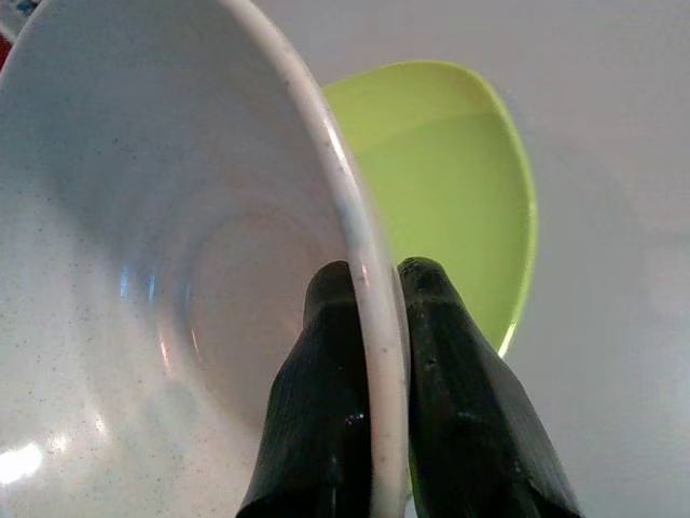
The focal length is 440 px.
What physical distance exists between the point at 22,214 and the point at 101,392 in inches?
2.52

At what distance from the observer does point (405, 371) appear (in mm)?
61

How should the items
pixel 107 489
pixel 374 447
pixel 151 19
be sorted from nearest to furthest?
pixel 374 447
pixel 151 19
pixel 107 489

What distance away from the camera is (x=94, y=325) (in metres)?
0.150

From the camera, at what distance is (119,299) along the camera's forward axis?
0.150 meters

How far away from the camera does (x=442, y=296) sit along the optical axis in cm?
7.4

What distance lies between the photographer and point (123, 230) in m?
0.145

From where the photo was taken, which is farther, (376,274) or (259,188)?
(259,188)

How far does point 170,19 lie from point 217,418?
0.377 feet

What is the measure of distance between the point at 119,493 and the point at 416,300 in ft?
0.409

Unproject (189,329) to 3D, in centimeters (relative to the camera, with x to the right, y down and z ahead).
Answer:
(-5.4, 2.6, 14.8)

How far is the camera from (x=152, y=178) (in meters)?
0.137

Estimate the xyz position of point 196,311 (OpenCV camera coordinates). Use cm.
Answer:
(-5.1, 2.0, 14.6)

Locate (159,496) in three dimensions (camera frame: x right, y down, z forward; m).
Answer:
(-0.059, 0.075, 0.133)

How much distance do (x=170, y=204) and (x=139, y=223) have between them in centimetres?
1.4

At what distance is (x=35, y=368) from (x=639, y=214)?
241 mm

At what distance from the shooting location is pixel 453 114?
0.745ft

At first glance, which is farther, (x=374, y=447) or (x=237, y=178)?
(x=237, y=178)

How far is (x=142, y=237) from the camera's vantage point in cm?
14.5

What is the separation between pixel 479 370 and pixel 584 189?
16.8 centimetres

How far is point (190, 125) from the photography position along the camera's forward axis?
0.123m

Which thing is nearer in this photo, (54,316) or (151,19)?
(151,19)

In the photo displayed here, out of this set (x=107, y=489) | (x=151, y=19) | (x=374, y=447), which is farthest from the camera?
(x=107, y=489)
